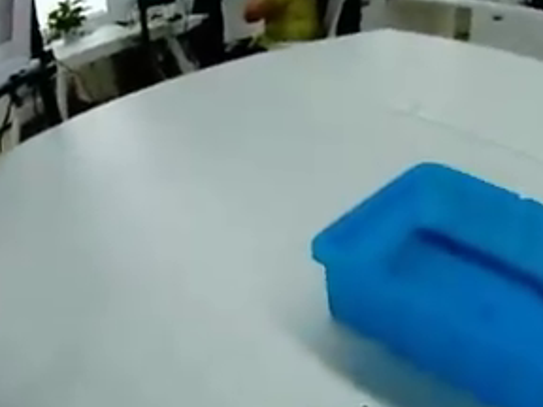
If you measured straight from the container at (485, 283) to the point at (385, 332) with a ruler, what would you get? Use centimeters. Return JSON.
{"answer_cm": 8.4}

If you measured straight from the point at (82, 85) to the point at (115, 81) with a ruler, what would you get? Use centimeters. Return JSON.
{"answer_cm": 54.6}

If you measured straight from the point at (146, 230) to the point at (391, 392) with a ruler, what would you get? Use centimeters. Return JSON.
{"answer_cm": 23.3}

If you measured straight from the point at (440, 240) to the point at (263, 306) with a ruler, what would you get? Use centimeters. Return JSON.
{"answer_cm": 13.1}

Roughly how much farther back than the container at (485, 283) is the point at (82, 85)? Use centimeters. Return JSON.
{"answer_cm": 268.2}

Let me know the depth of the point at (115, 81). Use centimeters. Return JSON.
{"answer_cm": 260.5}

Which is the closer of the two, the point at (146, 230) or the point at (385, 332)? Return JSON.
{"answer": "point at (385, 332)"}

Find the depth of the point at (391, 392). Use centimeters. Return JSON.
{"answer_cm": 17.8}

